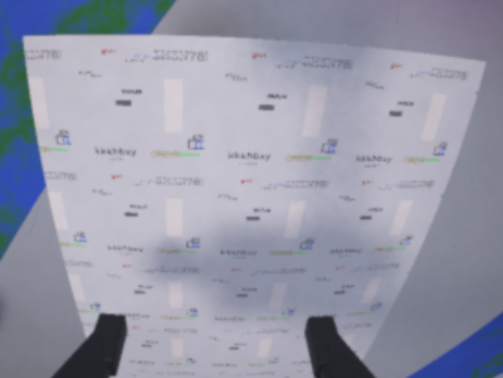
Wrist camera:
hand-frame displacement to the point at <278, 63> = Right by 1.0 inches, then up by 3.4 inches, then forward by 2.3 inches
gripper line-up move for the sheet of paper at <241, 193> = Right by 0.4 inches, then up by 0.8 inches
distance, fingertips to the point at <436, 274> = 6.9 inches
